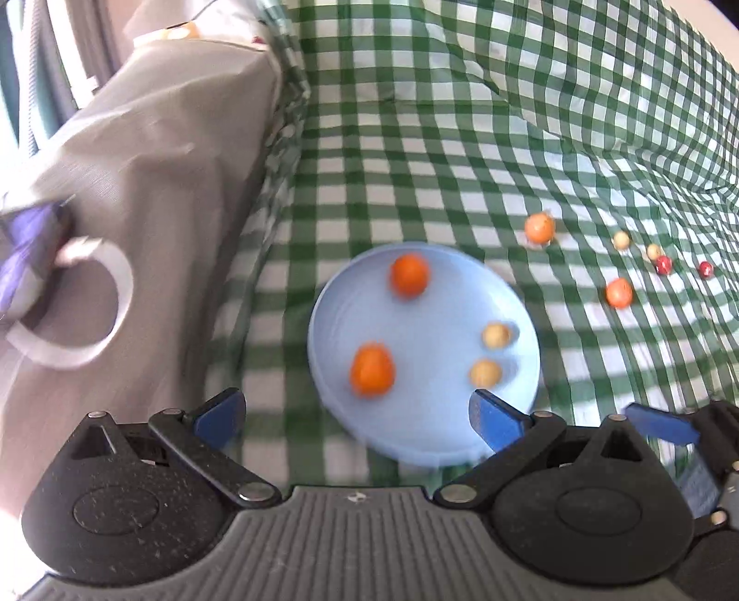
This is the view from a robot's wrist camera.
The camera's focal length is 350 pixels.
Measured from the camera, point (100, 315) is 5 inches away.
The depth of point (604, 332) exceeds that of point (403, 467) by 3 inches.
Of the two, point (308, 248) and point (124, 295), the one nearest the camera is point (124, 295).
The photo places point (391, 350) at a depth of 11 inches.
Taking depth into account, point (403, 467) and point (308, 248) are 9 inches apart.
A string stretched from point (604, 332) to point (408, 54) would measure 19 inches.
The z-distance from the camera to point (408, 54) is 17 inches.
